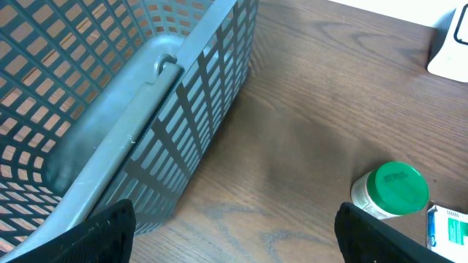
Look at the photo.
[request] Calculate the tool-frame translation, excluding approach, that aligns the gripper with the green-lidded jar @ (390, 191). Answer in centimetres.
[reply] Right by 19.6 cm; down by 12.6 cm.
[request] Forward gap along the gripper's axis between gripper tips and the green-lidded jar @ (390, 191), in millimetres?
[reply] Approximately 164 mm.
